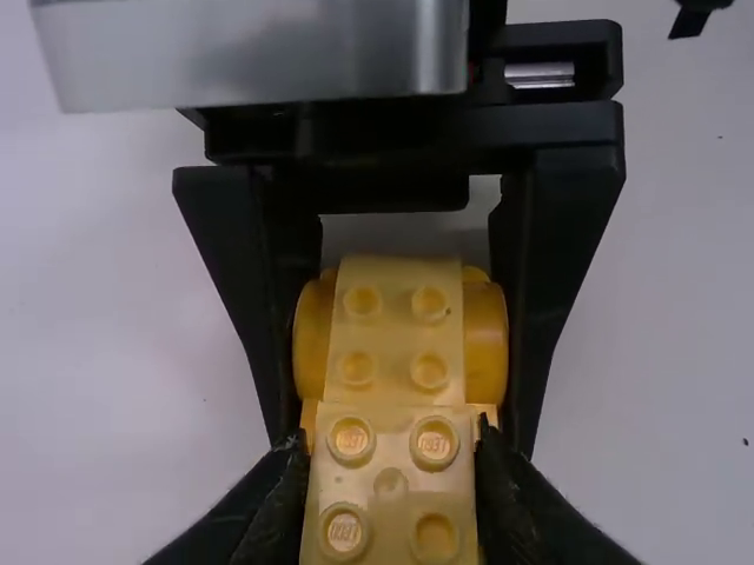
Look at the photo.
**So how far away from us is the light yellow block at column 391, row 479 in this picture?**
8.8 centimetres

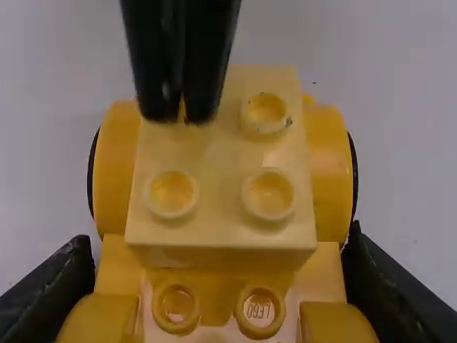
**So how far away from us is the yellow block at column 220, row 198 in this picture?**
7.0 centimetres

